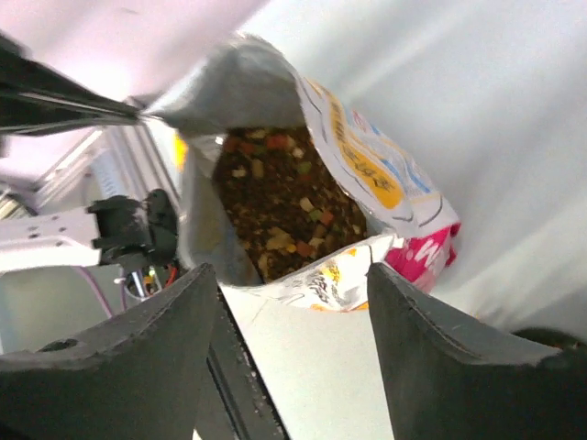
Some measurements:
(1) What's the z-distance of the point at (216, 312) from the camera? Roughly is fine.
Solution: 22 inches.
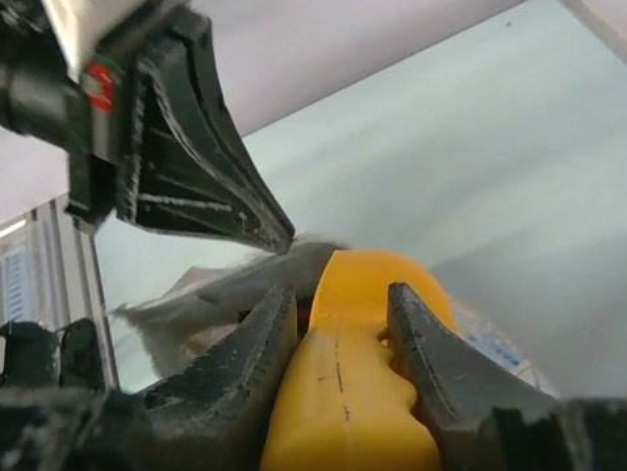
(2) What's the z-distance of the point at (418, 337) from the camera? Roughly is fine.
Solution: 4 inches.
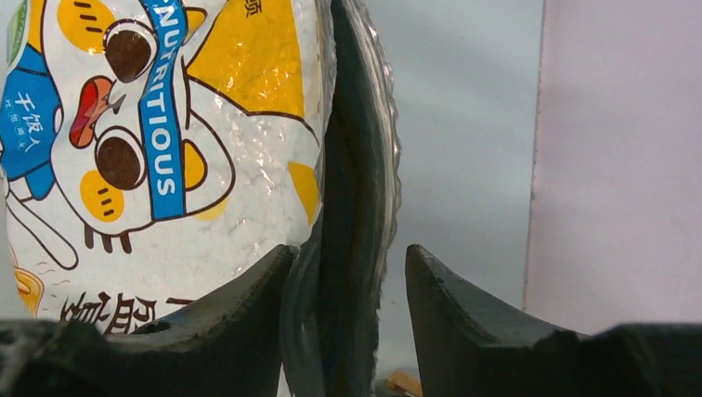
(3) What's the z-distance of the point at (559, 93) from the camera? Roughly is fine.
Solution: 25 inches.
